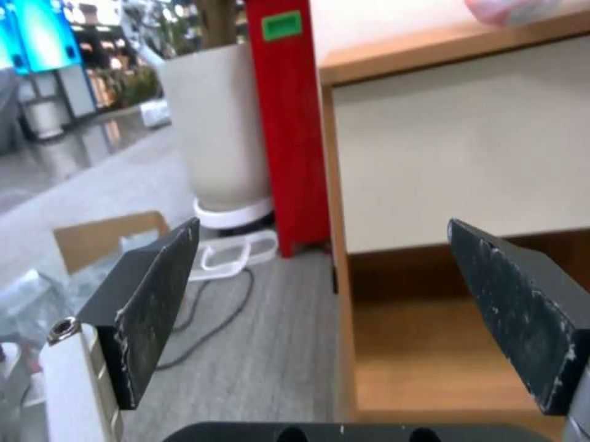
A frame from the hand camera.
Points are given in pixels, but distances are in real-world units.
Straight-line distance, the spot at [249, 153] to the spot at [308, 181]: 9.0 inches.
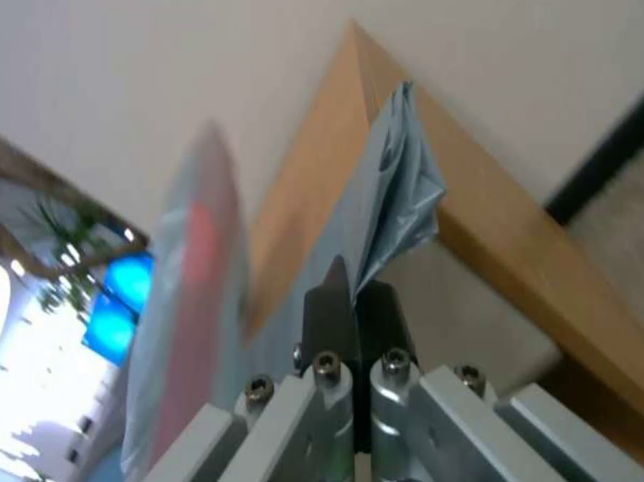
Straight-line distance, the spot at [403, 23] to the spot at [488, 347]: 14.8 inches.
